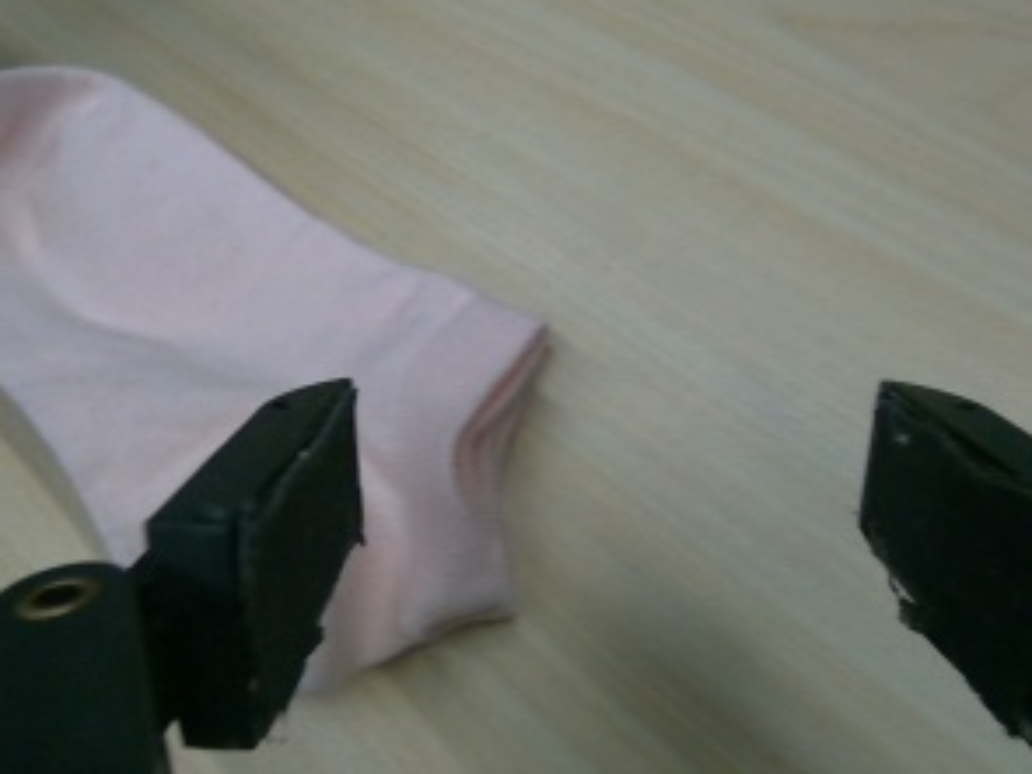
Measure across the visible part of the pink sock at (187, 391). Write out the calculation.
True size ≈ 8.7 cm
Edges: (103, 539), (295, 205)
Size in the image = sqrt((295 - 103)^2 + (539 - 205)^2) = 385 px
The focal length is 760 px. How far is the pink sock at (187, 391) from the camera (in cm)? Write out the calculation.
Depth = focal length * true size / size in the image = 760 * 8.7 / 385 = 17.2 cm
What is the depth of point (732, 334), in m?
0.170
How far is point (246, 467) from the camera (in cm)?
7.4
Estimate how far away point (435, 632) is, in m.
0.144
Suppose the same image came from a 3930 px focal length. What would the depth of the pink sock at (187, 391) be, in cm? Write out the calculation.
Depth = focal length * true size / size in the image = 3930 * 8.7 / 385 = 88.8 cm
